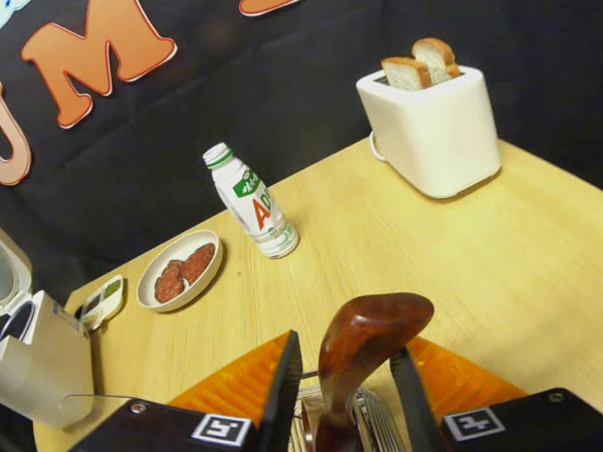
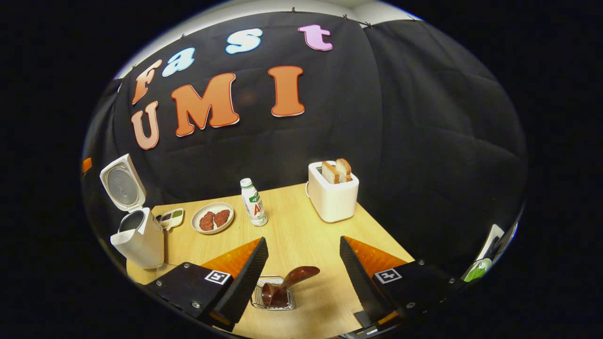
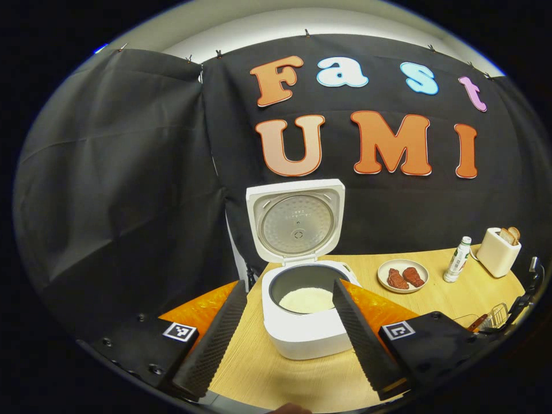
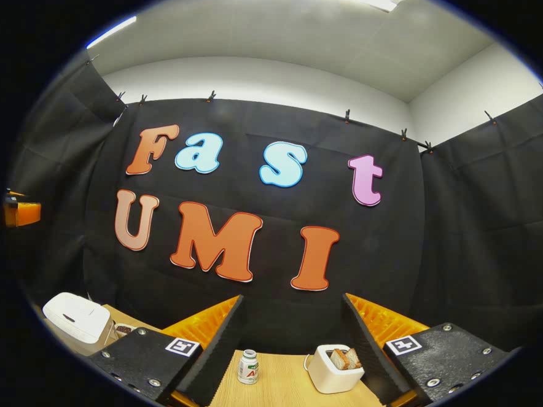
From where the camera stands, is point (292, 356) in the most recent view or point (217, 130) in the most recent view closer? It looks like point (292, 356) in the most recent view is nearer.
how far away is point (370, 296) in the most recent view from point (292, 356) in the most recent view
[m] roughly 0.476 m
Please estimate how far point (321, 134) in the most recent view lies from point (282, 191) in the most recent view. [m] Straight line: 0.424 m.
